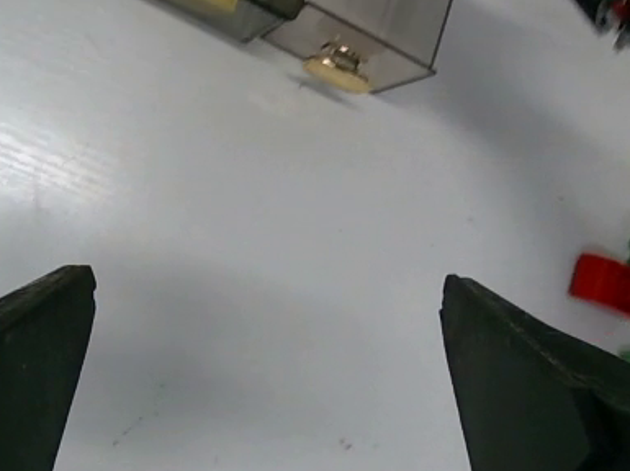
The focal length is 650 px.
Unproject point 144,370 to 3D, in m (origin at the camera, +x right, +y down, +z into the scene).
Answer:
(-0.090, 0.071, 0.337)

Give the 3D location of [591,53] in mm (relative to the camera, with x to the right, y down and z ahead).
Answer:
(197, -130, 460)

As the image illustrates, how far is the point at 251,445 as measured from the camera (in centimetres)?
36.2

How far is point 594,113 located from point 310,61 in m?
0.242

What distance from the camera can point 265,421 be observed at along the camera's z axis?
365 millimetres

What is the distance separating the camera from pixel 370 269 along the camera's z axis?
0.390 meters

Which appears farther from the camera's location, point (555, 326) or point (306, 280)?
point (555, 326)

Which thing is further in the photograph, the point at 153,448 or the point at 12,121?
the point at 153,448

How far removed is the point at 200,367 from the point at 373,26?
0.734 ft

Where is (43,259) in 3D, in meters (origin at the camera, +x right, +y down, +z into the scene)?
(-0.135, 0.012, 0.314)

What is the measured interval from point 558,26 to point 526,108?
6.6 centimetres

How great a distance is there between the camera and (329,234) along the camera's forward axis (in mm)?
378

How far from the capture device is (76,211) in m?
0.319

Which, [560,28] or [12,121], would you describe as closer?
[12,121]

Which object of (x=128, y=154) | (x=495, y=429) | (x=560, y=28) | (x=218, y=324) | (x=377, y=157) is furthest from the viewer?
(x=560, y=28)

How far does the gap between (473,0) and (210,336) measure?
0.271m

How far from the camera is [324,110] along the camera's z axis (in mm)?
375

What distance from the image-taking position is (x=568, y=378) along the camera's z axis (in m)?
0.086

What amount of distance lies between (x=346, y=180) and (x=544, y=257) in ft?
0.524

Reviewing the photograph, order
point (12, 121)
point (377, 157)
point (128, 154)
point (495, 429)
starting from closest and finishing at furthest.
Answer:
point (495, 429) < point (12, 121) < point (128, 154) < point (377, 157)

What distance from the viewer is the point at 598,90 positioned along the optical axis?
0.463 meters

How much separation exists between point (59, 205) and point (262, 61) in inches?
5.32

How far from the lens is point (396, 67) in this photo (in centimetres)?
33.2
